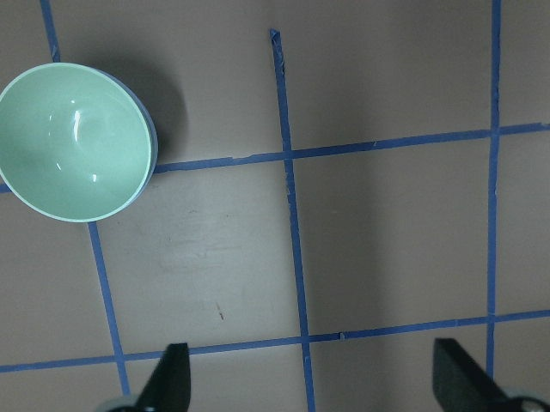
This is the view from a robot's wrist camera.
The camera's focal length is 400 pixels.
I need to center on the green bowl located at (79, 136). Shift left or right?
left
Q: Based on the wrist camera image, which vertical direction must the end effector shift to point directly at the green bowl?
up
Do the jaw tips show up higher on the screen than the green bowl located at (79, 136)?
no
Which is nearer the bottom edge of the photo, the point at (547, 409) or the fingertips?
the point at (547, 409)
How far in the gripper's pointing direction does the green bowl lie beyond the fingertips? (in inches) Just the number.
11.5
